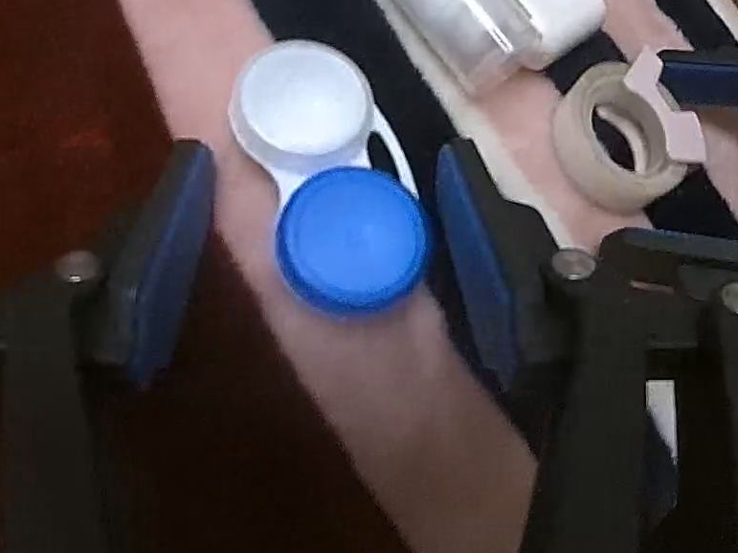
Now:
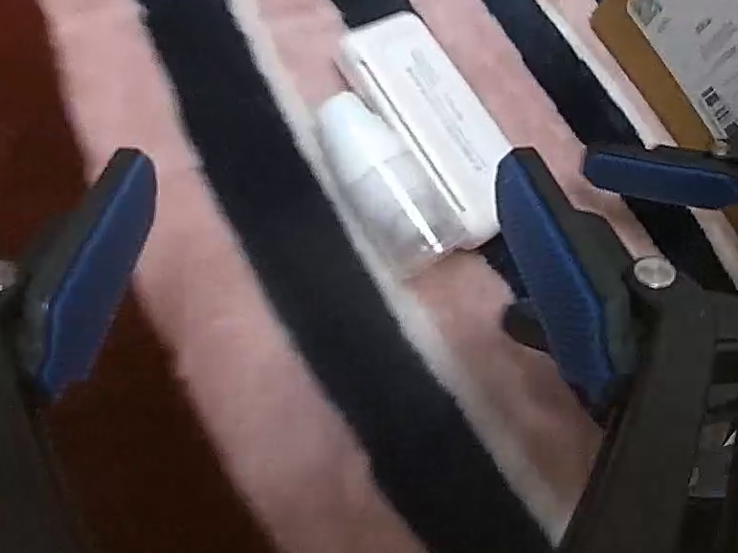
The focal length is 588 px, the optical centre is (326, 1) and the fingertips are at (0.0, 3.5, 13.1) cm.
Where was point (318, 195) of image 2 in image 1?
[367, 1]
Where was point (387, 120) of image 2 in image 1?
out of view
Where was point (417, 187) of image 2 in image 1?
out of view
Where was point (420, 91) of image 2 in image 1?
out of view
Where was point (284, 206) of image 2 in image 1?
[328, 12]
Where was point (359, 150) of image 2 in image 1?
out of view
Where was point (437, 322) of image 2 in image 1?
[510, 150]
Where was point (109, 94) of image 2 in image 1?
out of view
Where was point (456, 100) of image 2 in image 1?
out of view
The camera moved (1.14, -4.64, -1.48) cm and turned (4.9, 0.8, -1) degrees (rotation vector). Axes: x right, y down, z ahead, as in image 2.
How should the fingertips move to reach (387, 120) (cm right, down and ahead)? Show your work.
Match in image 1: out of view, so can't triangulate
Depth by eye ≈ 18.5 cm
Right of the camera = (x - centre x) · depth / focal length = (387 - 326) · 18.5 / 588 = 1.9 cm
Down from the camera = (y - centre y) · depth / focal length = (120 - 1) · 18.5 / 588 = 3.7 cm
Offset = (right, down, depth) - fingertips = (1.9, 3.7, 18.5) - (0.0, 3.5, 13.1) = (1.9, 0.2, 5.4) cm
Between the fingers? no
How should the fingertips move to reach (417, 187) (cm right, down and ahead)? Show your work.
Match in image 1: out of view, so can't triangulate
Depth by eye ≈ 16.8 cm
Right of the camera ≈ 2.7 cm
Down from the camera ≈ 5.5 cm
Offset = (right, down, depth) - fingertips = (2.7, 5.5, 16.8) - (0.0, 3.5, 13.1) = (2.7, 2.0, 3.7) cm
Between the fingers? no
